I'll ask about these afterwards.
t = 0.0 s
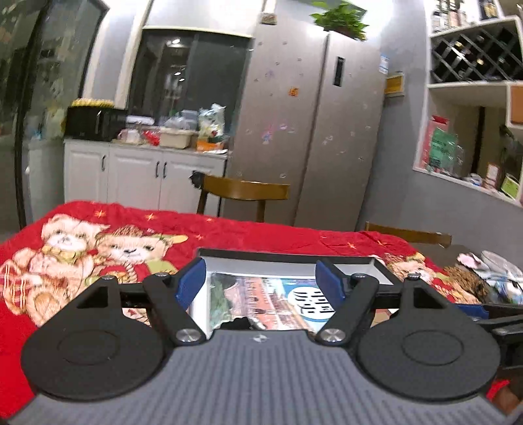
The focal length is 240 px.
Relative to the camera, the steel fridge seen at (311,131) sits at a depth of 138.8 centimetres.
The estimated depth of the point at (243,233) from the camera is 52.9 centimetres.
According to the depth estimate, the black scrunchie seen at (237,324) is 24.0 centimetres from the camera.
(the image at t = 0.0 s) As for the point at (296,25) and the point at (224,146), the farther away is the point at (224,146).
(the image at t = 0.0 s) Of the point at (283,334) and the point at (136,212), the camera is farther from the point at (136,212).
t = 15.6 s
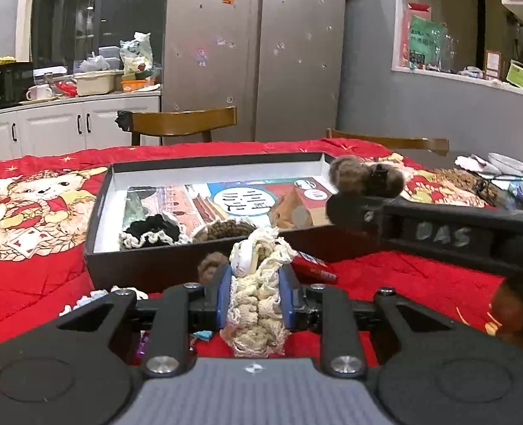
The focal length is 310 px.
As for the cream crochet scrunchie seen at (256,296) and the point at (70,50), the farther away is the point at (70,50).
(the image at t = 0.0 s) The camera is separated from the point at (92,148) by 149.3 centimetres.
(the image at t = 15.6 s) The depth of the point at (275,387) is 5.5 centimetres.
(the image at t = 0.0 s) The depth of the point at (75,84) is 147.7 centimetres.
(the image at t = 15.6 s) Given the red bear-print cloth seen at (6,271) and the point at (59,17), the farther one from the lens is the point at (59,17).
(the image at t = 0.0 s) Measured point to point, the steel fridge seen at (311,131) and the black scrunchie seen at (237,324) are 132.0 centimetres apart.
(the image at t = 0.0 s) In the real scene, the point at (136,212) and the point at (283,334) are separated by 54.2 centimetres, point to point.
